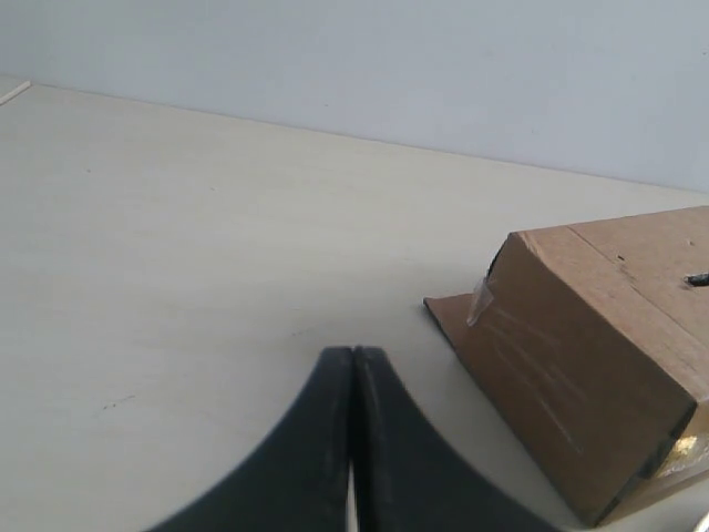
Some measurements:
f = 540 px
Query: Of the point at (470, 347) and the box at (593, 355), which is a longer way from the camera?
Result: point at (470, 347)
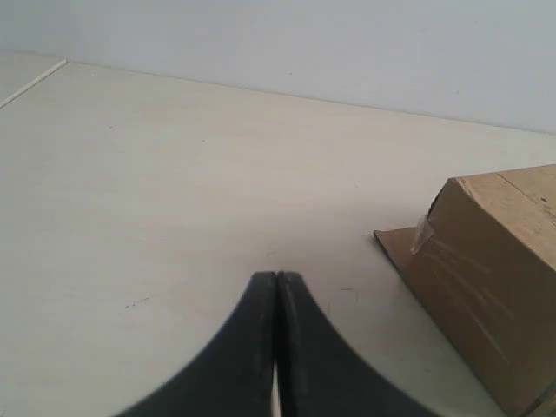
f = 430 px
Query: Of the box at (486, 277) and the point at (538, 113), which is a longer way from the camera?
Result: point at (538, 113)
